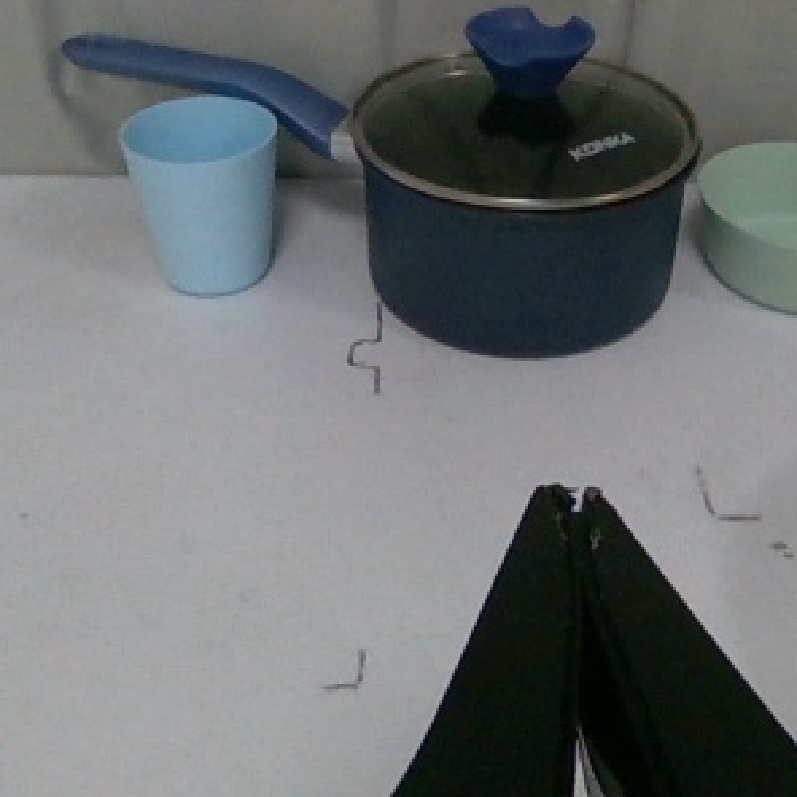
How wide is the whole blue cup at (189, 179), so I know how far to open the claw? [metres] 0.066m
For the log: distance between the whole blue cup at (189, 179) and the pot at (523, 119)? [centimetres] 16.2cm
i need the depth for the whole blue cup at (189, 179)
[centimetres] 51.3cm
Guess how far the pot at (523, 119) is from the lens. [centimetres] 51.9cm
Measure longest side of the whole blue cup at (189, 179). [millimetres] 104mm
